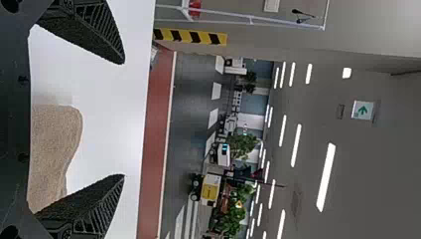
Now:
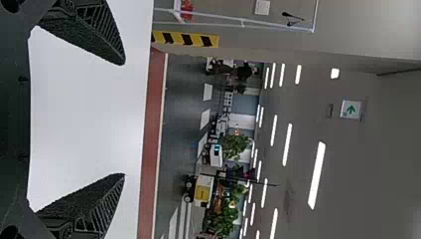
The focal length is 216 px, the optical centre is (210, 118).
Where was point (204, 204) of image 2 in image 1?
[210, 203]
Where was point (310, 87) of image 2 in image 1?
[321, 87]
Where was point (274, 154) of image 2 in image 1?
[282, 155]
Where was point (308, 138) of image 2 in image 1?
[317, 139]
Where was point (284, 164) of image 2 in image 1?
[292, 165]
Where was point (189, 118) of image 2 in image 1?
[197, 116]
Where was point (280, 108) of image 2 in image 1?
[290, 108]
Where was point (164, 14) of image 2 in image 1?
[172, 11]
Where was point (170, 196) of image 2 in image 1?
[176, 195]
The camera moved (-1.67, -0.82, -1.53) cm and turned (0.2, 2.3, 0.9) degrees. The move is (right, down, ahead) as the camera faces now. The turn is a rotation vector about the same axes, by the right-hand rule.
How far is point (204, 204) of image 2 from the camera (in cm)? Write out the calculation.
Match in image 1: (210, 203)
Lens distortion: small
With the camera's turn undone = (210, 203) rotated by (-0.2, -2.3, -0.9) degrees = (203, 204)
Shift in x = 203 − 204 = -1 px, too small to triangulate
Depth ≈ 535.9 cm
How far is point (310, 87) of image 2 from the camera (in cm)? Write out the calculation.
Match in image 1: (321, 87)
Lens distortion: small
With the camera's turn undone = (321, 87) rotated by (-0.2, -2.3, -0.9) degrees = (310, 87)
Shift in x = 310 − 310 = 0 px, too small to triangulate
Depth ≈ 503.5 cm
